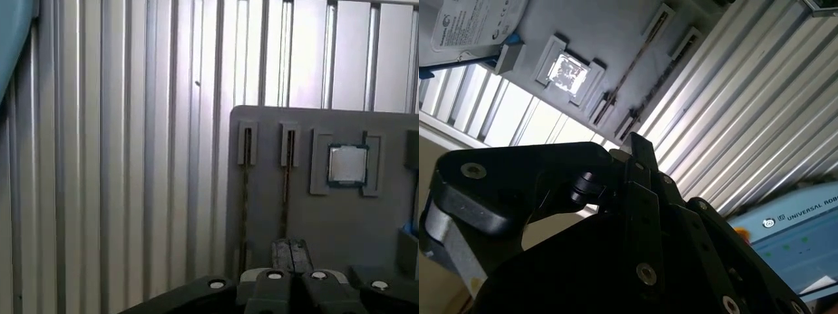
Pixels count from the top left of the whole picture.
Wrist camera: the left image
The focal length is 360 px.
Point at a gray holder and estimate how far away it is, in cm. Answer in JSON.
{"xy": [353, 230], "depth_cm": 32.9}
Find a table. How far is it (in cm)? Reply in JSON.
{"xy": [135, 157], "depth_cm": 32.4}
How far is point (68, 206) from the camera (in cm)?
32.5
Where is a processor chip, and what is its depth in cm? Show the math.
Pixel: (345, 164)
Opposite edges: (346, 184), (348, 145)
Apparent span = sqrt((348 - 346)**2 + (184 - 145)**2) = 39 px
Physical span ~ 3.4 cm
Depth = focal length * physical span / apparent span = 360 * 3.4 / 39 = 31.4 cm
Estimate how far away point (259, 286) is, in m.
0.108
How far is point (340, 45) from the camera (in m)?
0.321
